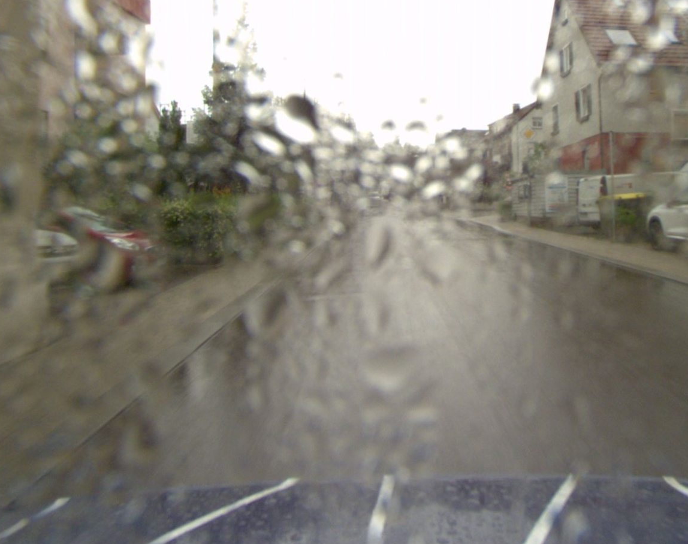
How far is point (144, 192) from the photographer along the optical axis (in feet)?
53.3

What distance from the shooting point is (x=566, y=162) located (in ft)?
89.6

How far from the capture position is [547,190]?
22.6 meters

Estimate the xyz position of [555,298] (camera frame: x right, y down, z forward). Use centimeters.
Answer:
(339, 39, 851)

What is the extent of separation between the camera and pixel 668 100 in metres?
22.4

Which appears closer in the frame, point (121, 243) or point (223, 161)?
point (121, 243)

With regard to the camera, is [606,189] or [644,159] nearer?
[606,189]

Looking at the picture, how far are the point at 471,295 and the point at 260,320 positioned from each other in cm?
338

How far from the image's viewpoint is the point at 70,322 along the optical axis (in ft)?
26.1

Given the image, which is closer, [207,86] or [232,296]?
[232,296]

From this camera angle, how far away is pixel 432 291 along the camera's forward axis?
922 cm

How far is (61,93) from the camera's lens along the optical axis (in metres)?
17.5

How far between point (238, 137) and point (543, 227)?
14808 millimetres

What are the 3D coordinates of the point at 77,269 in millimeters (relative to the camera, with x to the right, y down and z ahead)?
(-3728, -94, 8185)

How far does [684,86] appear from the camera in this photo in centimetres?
2237

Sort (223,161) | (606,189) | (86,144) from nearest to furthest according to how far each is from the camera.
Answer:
(86,144) → (606,189) → (223,161)

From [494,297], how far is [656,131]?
19193 mm

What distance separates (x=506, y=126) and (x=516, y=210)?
33335 mm

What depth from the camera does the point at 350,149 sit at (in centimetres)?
4828

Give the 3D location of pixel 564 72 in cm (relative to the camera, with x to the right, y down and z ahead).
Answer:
(1167, -1045, 2659)

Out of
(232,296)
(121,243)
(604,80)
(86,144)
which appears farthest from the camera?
(604,80)

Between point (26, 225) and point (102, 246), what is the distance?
4.25m

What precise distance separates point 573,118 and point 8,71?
2604 cm
